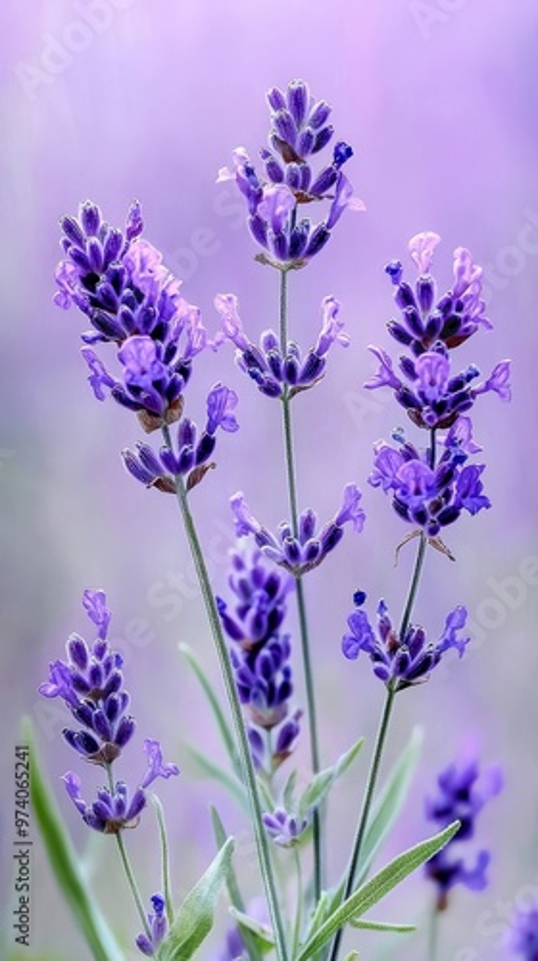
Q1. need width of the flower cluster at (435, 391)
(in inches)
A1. About 0.9 in, judging by the image.

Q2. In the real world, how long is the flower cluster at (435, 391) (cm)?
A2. I'd guess 4.6 cm.

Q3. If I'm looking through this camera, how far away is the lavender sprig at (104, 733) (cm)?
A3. Roughly 32.3 cm.

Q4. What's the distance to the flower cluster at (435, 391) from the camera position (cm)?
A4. 30.5 cm from the camera.

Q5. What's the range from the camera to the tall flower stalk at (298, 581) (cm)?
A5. The depth is 32.9 cm.

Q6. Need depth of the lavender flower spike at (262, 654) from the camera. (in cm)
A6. It's about 35.1 cm away.

